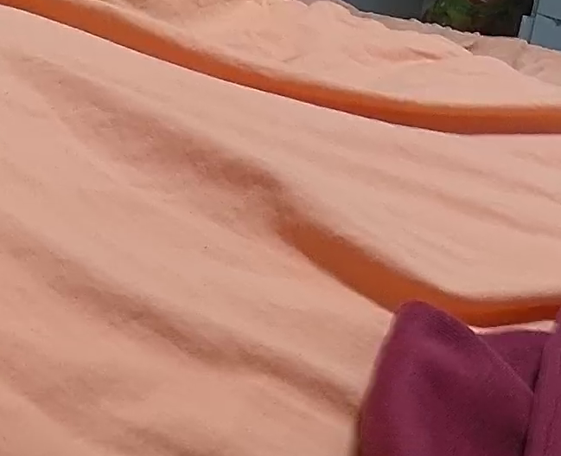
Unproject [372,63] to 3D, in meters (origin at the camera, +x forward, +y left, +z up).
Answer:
(0.568, -0.077, 0.152)

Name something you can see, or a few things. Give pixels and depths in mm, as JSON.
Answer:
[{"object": "orange bed cover", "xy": [85, 258], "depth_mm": 183}]

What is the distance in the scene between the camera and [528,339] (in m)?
0.218

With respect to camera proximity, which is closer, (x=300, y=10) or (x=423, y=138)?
(x=423, y=138)

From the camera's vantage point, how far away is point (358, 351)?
20.6cm

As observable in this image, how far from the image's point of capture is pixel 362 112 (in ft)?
1.443

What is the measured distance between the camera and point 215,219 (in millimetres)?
246

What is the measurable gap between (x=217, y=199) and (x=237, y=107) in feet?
0.355

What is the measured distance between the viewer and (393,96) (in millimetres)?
442

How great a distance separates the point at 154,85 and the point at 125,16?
0.108m

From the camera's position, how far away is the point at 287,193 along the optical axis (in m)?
0.270

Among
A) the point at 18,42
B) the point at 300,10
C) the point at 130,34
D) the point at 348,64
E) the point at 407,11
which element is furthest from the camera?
the point at 407,11

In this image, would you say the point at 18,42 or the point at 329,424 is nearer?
the point at 329,424

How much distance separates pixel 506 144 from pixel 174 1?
0.359 m

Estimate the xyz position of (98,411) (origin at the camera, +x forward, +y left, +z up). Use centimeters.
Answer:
(14.5, 4.5, -4.1)

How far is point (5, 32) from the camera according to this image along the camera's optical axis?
0.282 meters

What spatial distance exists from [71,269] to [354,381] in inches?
3.60

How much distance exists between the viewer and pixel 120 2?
536mm
